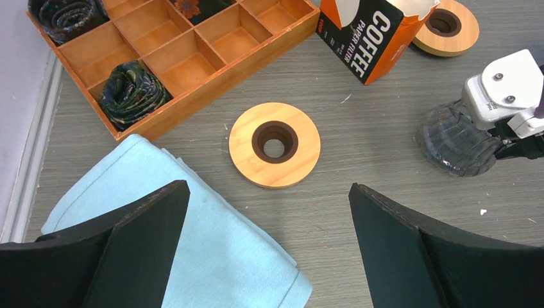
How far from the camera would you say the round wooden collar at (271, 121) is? That's 37.3 centimeters.
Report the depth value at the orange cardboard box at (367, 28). 36.5 centimeters from the camera.
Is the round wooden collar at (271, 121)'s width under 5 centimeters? nope
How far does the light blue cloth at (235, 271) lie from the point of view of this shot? 28.2 centimeters.
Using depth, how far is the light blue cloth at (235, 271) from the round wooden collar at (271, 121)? It's about 19.1 centimeters.
